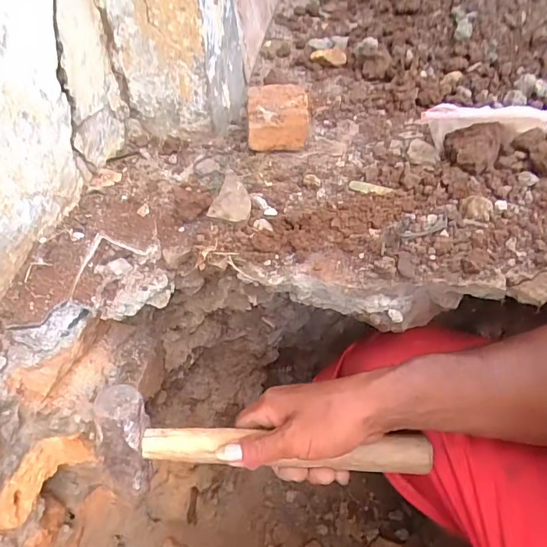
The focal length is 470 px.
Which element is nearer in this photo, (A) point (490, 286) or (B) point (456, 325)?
(A) point (490, 286)

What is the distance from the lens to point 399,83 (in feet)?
1.961

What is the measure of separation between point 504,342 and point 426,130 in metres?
0.255

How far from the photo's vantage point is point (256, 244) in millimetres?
417

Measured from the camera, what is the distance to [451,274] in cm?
39.4

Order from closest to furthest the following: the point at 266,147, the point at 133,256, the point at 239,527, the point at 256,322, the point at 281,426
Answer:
the point at 281,426, the point at 133,256, the point at 266,147, the point at 256,322, the point at 239,527

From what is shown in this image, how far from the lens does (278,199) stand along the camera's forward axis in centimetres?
47.1

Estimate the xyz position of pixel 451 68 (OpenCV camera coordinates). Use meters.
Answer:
(0.221, -0.255, 0.586)

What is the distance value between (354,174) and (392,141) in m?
0.066

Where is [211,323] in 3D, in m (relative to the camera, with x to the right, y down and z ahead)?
(-0.068, 0.055, 0.519)

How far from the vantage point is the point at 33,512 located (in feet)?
1.418

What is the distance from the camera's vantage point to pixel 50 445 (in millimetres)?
435

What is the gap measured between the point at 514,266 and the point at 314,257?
0.168 metres

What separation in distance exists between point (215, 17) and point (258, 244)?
269mm

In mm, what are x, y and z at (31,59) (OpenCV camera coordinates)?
(-199, -177, 390)

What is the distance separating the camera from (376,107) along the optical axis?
0.579 meters

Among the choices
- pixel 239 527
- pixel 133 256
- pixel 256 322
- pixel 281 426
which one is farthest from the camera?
pixel 239 527

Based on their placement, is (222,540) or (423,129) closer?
(423,129)

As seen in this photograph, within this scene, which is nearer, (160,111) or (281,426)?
(281,426)

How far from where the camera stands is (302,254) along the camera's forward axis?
41.0 cm

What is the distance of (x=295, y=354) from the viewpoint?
608 millimetres

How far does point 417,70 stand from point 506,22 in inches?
4.63

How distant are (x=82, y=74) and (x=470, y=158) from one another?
380 millimetres
